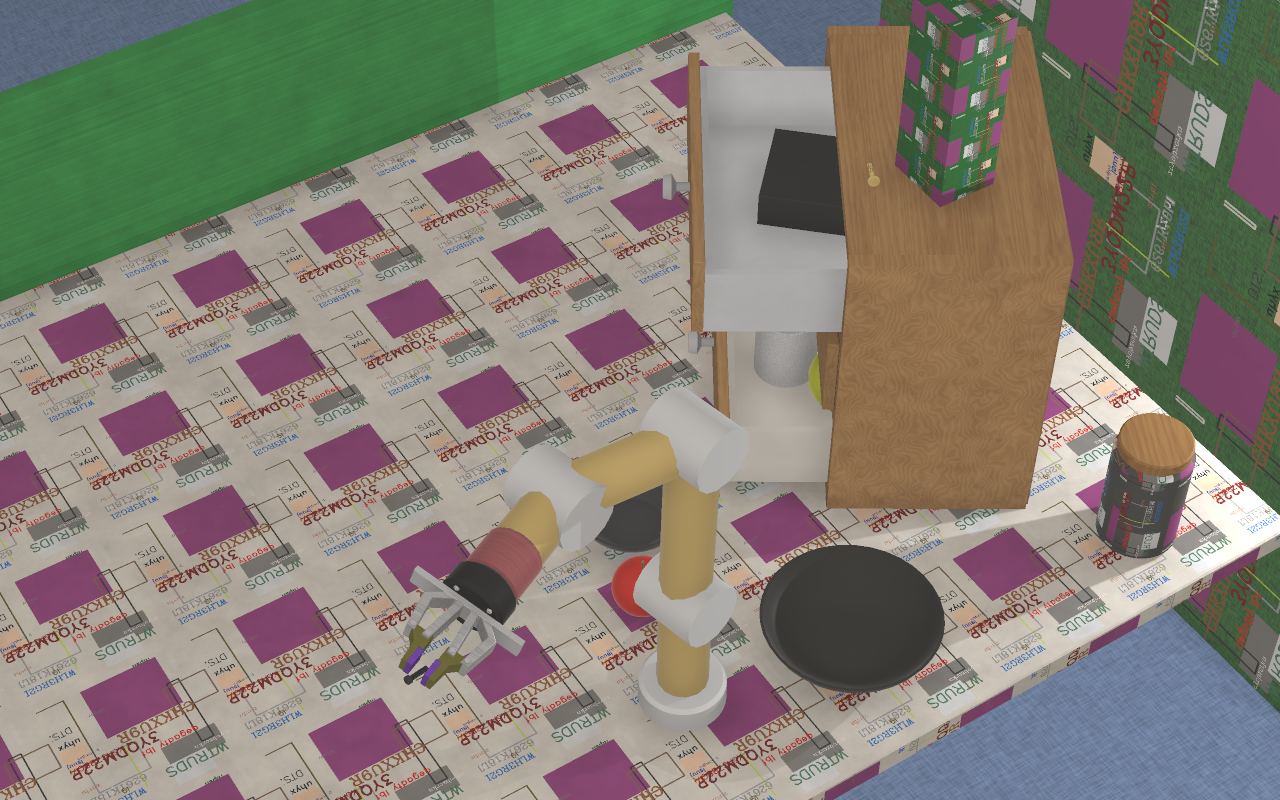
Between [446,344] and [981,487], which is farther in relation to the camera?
[446,344]

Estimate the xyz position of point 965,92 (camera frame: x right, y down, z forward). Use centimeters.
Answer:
(30.9, -29.2, 220.0)

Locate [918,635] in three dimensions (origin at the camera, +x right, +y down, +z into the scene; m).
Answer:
(0.283, 0.239, 2.357)

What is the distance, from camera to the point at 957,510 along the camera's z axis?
2.497 metres

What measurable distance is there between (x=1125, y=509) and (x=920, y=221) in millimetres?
386

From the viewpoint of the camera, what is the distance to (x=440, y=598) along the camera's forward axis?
6.391 ft

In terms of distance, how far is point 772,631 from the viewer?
2.347m

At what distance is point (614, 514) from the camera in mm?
2485

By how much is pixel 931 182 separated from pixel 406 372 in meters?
0.677

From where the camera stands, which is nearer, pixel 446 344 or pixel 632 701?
pixel 632 701

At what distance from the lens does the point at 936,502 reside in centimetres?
249.0

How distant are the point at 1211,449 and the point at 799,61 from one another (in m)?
1.357

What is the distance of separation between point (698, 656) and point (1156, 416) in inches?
21.71

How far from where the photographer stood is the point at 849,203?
7.548 feet

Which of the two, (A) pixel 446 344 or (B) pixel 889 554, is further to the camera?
(A) pixel 446 344

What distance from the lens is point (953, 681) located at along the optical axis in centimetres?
234.0

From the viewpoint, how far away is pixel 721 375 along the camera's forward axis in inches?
97.57

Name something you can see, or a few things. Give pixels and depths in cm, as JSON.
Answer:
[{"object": "box", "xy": [954, 95], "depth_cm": 219.4}, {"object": "jar", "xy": [1146, 485], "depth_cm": 236.2}]
